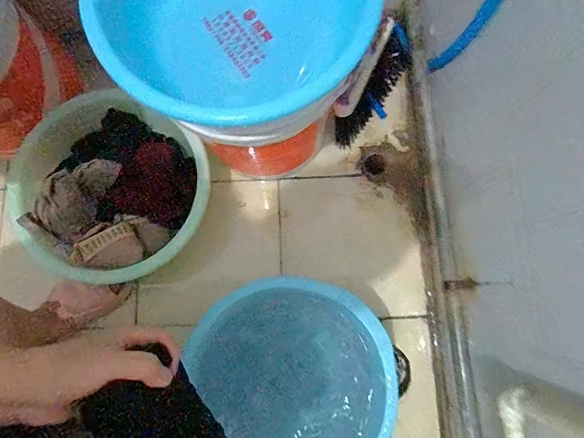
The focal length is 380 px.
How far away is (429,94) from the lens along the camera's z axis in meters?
0.657

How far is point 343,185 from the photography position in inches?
32.87

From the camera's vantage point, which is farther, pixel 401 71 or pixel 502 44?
pixel 401 71

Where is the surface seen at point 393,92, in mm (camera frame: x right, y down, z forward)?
(232, -289, 852)

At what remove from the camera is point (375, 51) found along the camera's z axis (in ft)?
2.592

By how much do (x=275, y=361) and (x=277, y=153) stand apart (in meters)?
0.419

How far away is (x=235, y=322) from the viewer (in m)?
0.661

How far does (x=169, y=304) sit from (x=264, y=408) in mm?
355

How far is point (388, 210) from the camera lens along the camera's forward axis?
822 mm

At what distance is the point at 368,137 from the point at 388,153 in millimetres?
58

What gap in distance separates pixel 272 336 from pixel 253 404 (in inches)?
4.58

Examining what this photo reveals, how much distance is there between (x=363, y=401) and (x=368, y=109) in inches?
23.61

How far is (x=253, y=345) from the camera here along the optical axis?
67.1 cm

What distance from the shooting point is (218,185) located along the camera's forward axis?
83.5 centimetres

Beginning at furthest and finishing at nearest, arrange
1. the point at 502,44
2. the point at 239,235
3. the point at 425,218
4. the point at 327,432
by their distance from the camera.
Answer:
1. the point at 239,235
2. the point at 425,218
3. the point at 327,432
4. the point at 502,44

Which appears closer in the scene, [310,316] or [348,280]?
[310,316]

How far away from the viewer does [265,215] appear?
87.3 cm

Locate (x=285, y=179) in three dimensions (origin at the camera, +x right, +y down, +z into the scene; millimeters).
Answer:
(-14, -88, 840)

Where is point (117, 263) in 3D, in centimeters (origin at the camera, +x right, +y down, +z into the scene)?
(-31.6, 8.1, 68.9)

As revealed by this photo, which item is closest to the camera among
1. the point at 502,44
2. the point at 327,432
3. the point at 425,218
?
the point at 502,44

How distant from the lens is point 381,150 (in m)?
0.839

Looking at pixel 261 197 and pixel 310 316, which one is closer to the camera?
pixel 310 316
